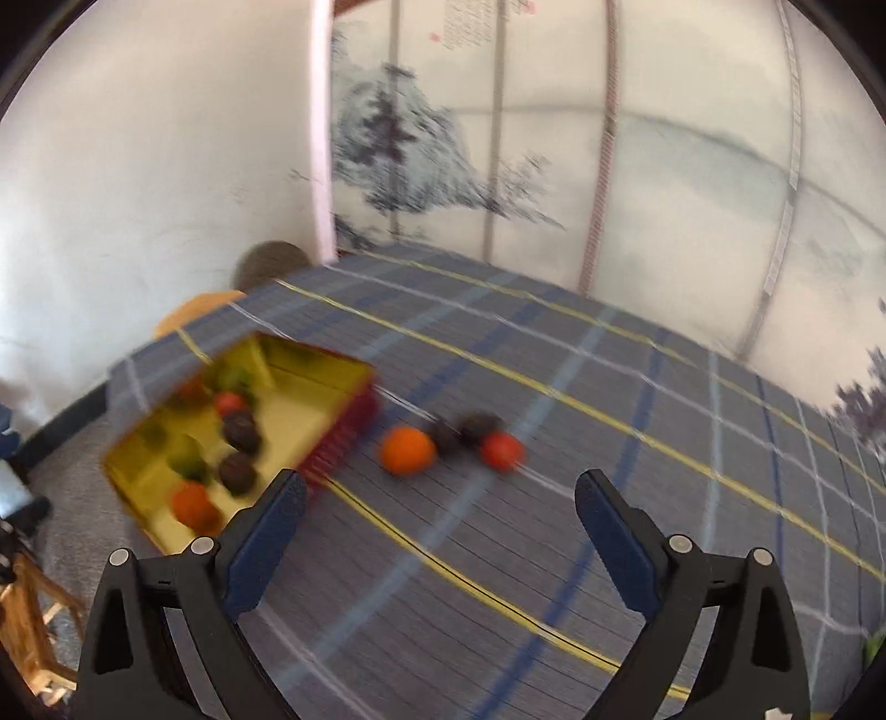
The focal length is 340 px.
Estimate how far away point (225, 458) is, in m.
0.236
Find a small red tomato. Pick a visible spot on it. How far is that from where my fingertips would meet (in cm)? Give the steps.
Where the fingertips would meet: at (444, 469), depth ≈ 12.9 cm
Small red tomato: at (503, 451), depth ≈ 26.0 cm
Forward = object depth - fingertip depth = 26.0 - 12.9 = 13.1 cm
Right of the fingertips ≈ 4.7 cm
Down from the fingertips ≈ 2.2 cm
Distance = sqrt(forward^2 + right^2 + down^2) = sqrt(13.1^2 + 4.7^2 + 2.2^2) = 14.1 cm
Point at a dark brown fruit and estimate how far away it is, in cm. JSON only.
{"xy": [238, 476], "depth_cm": 22.9}
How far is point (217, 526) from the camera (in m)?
0.206
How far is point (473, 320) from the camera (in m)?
0.477
